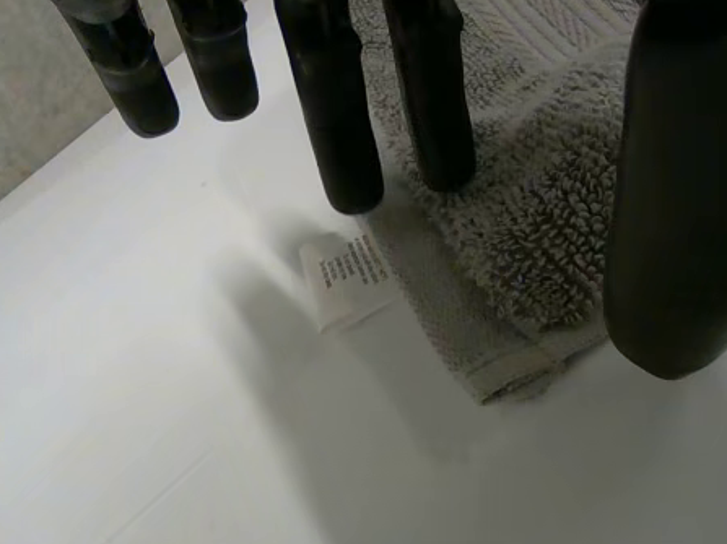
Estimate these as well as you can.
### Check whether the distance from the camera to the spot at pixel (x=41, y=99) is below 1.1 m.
Yes

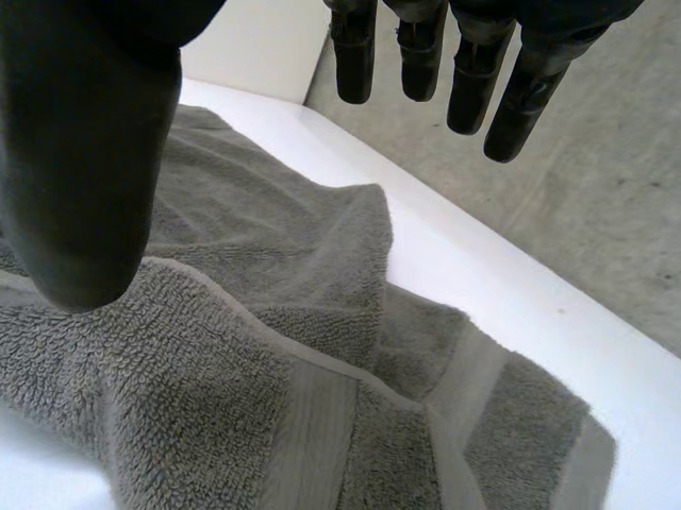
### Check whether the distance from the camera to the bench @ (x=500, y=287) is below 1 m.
Yes

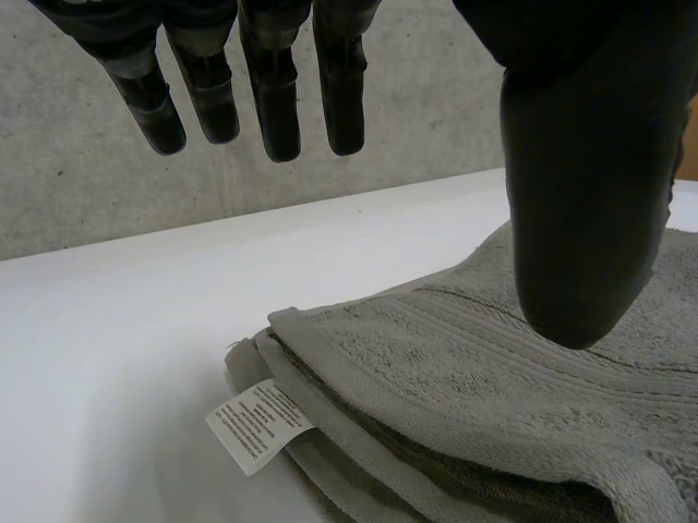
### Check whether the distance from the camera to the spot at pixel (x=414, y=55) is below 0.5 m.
No

